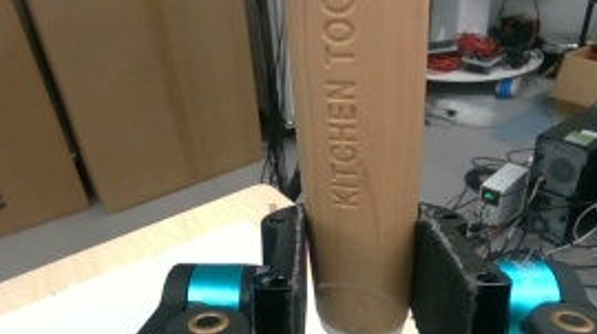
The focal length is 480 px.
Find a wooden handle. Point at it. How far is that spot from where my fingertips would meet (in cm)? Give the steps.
Where the fingertips would meet: pixel (347, 255), depth ≈ 11.2 cm
Wooden handle: pixel (357, 1), depth ≈ 7.9 cm
Forward = object depth - fingertip depth = 7.9 - 11.2 = -3.3 cm
Right of the fingertips ≈ -0.1 cm
Down from the fingertips ≈ -4.4 cm
Distance = √(forward² + right² + down²) = √((-3.3)² + (-0.1)² + (-4.4)²) = 5.5 cm
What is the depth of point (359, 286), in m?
0.100
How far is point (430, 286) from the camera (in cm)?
9.2
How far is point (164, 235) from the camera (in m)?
0.680
